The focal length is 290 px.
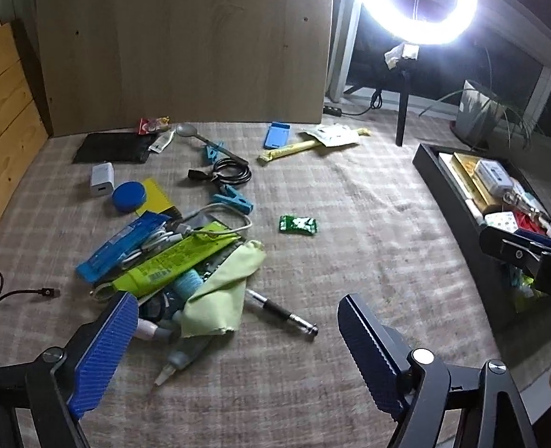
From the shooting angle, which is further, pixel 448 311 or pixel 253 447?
pixel 448 311

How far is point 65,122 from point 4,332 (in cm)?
41.3

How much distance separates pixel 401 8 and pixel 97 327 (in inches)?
24.24

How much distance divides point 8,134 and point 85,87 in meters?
0.169

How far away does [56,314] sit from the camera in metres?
0.254

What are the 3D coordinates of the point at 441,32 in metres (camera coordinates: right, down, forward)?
(0.337, -0.355, 0.408)

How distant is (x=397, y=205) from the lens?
17.13 inches

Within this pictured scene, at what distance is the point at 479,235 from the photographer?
354mm

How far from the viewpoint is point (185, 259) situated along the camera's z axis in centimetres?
29.6

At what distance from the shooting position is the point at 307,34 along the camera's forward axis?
0.413 meters

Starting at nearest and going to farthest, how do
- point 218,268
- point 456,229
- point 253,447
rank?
1. point 253,447
2. point 218,268
3. point 456,229

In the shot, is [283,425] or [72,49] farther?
[72,49]

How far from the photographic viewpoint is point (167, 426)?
209mm

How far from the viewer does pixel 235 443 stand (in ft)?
0.686

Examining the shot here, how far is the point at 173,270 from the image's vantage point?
0.923 feet

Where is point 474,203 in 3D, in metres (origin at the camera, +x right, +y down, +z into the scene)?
(0.336, -0.030, 0.408)

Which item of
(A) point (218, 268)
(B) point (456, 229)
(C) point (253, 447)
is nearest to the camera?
(C) point (253, 447)

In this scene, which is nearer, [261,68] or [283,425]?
[283,425]

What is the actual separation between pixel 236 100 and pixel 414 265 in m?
0.397

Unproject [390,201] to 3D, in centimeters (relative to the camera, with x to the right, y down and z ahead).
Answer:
(18.3, -3.4, 43.8)

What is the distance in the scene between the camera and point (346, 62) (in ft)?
1.873

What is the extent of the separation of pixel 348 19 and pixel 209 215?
48.5cm
